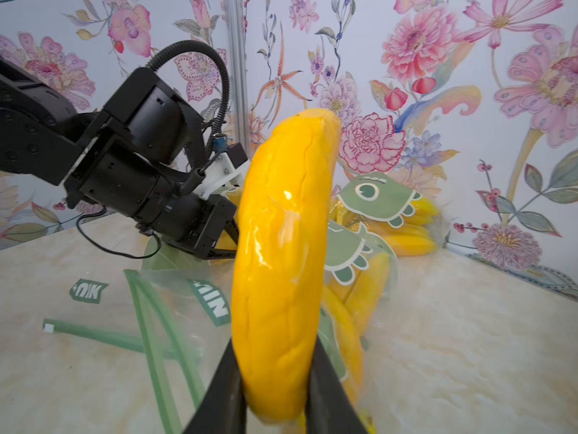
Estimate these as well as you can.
camera range to pixel x=51, y=391 ... 261 mm.
distance between pixel x=65, y=234 and pixel x=51, y=391 ... 359 mm.
depth to pixel x=433, y=225 ... 466 mm.
measured depth of pixel x=65, y=234 ... 504 mm.
closer one (pixel x=283, y=144, pixel x=86, y=56) ... Pixel x=283, y=144.
